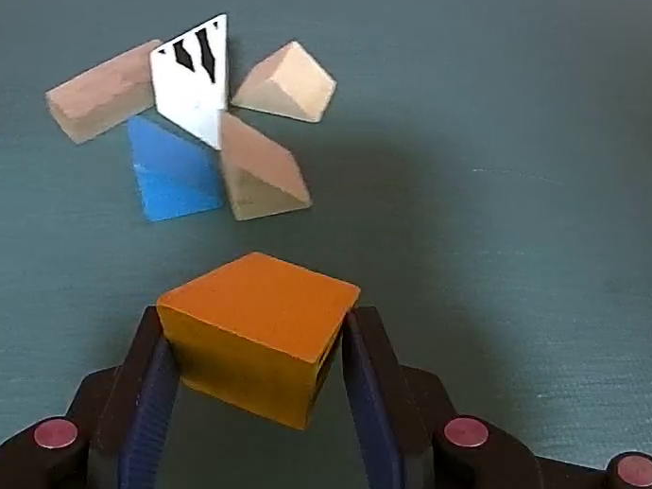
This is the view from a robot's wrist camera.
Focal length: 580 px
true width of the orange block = 31 mm.
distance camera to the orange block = 98 mm.
